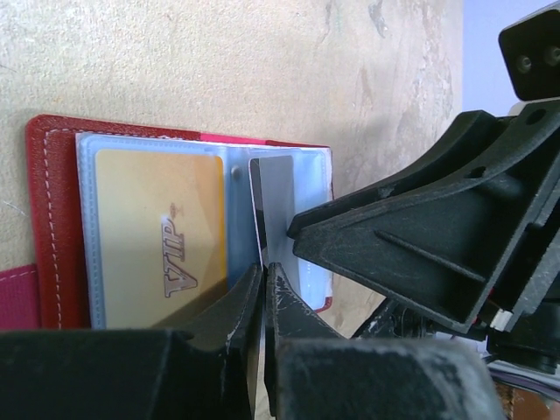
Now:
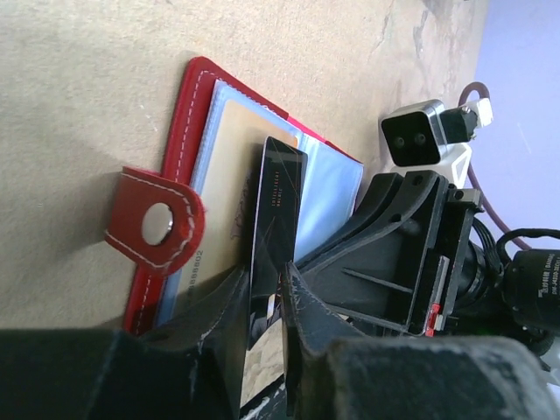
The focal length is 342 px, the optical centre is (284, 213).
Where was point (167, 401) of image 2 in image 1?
on the gripper
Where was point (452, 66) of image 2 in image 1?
[431, 34]
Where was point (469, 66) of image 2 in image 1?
[453, 29]
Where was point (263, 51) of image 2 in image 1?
[160, 85]
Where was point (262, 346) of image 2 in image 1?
hidden
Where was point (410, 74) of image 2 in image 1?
[376, 58]
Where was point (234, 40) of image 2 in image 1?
[113, 85]
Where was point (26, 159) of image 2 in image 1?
out of view
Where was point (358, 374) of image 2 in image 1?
on the gripper
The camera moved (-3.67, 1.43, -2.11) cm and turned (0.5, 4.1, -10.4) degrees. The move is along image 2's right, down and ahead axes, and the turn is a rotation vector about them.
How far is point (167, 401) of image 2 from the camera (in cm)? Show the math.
Match in image 1: it moves with the camera, so can't triangulate
Depth: about 5.3 cm
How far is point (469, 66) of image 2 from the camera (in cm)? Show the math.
Match in image 1: (453, 29)
Lens distortion: small
Corrected for the turn = (453, 29) rotated by (-0.5, -4.1, 10.4) degrees = (452, 69)
Shift in x = 452 - 469 = -17 px
Pixels from centre = 452 - 284 = 168 px
Depth = (focal length * move right - pixels from centre * move ahead) / shift = (342 * (-3.67) - 168 * (-2.11)) / (-17) = (-1255.14 - (-354.48)) / (-17) = -900.66 / (-17) = 53.0 cm
